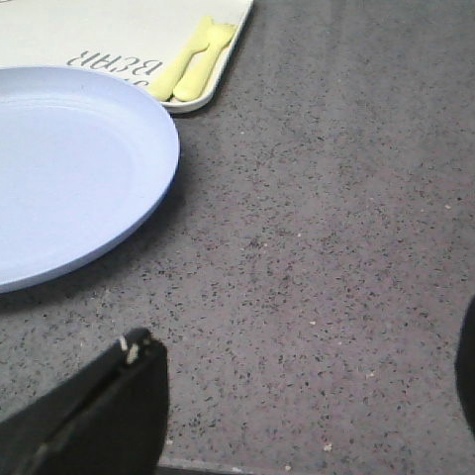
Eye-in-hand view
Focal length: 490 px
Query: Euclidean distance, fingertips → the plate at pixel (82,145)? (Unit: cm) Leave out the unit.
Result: 33.1
